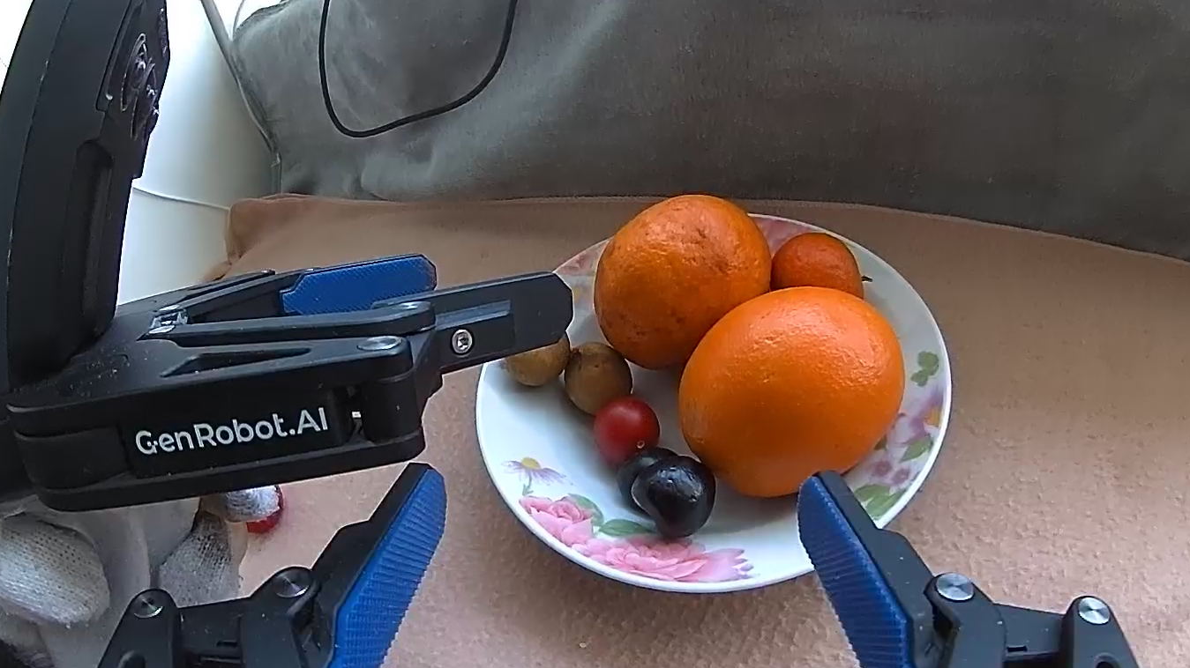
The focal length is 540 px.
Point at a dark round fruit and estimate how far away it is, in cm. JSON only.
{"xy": [675, 492], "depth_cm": 15.6}
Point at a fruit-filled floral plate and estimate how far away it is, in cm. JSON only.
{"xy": [542, 460], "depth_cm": 19.1}
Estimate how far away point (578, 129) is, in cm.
26.9
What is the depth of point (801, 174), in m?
0.257
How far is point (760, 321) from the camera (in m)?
0.159
